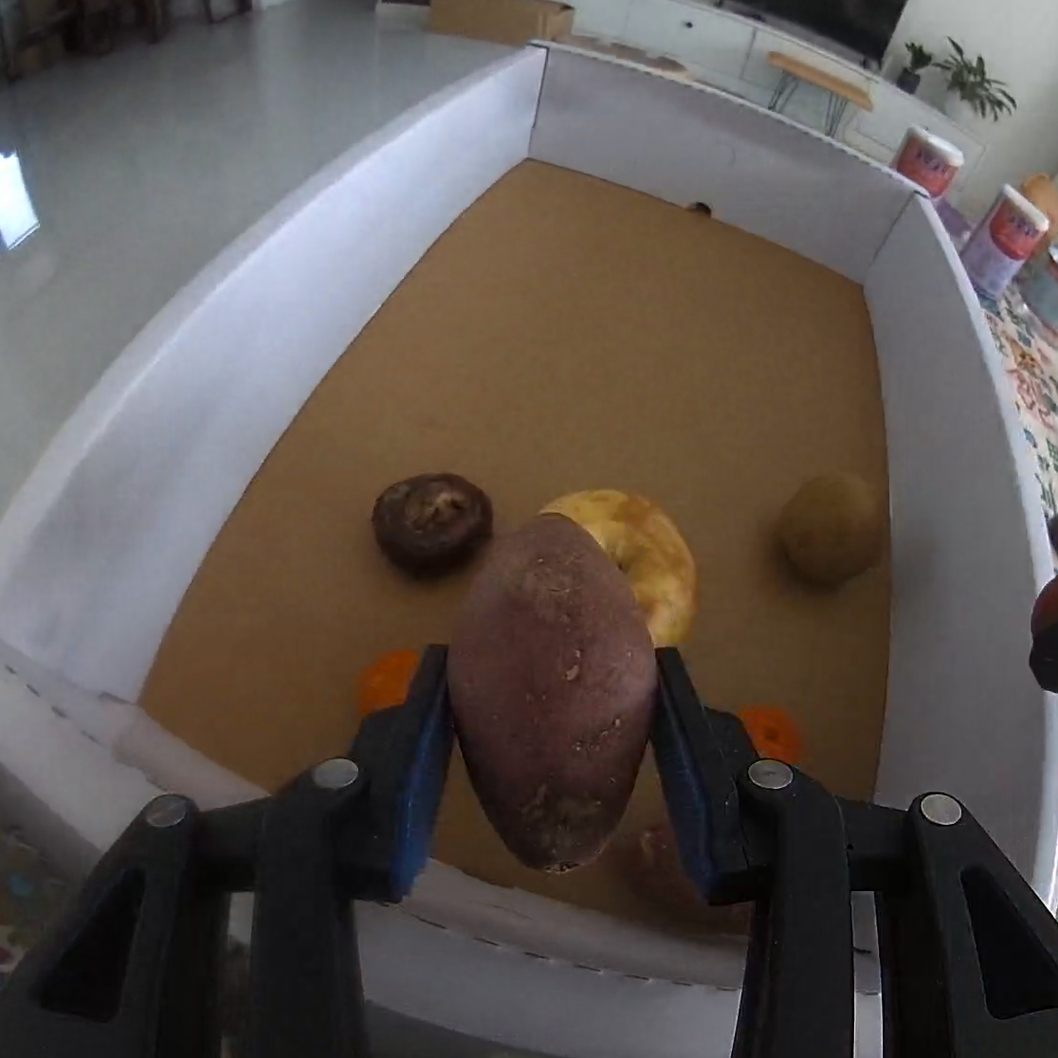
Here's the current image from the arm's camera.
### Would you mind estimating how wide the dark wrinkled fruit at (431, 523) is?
about 4.5 centimeters

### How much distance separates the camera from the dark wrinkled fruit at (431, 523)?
about 20.6 centimeters

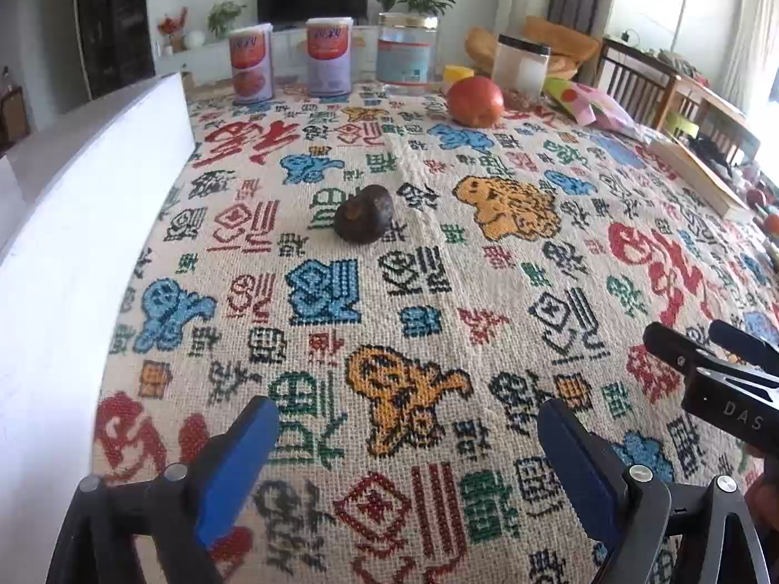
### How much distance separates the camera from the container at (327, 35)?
about 34.1 centimeters

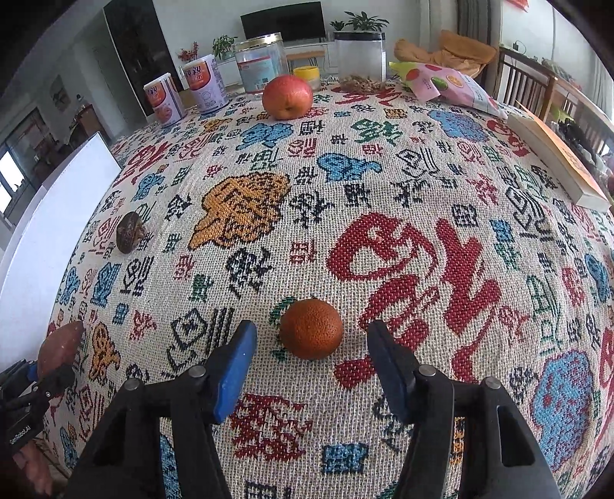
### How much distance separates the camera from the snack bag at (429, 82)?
about 24.8 centimeters

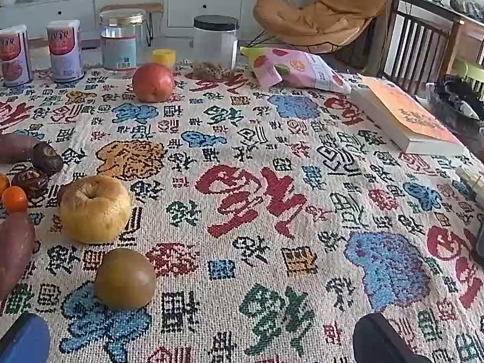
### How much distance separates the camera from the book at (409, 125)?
about 49.5 centimeters

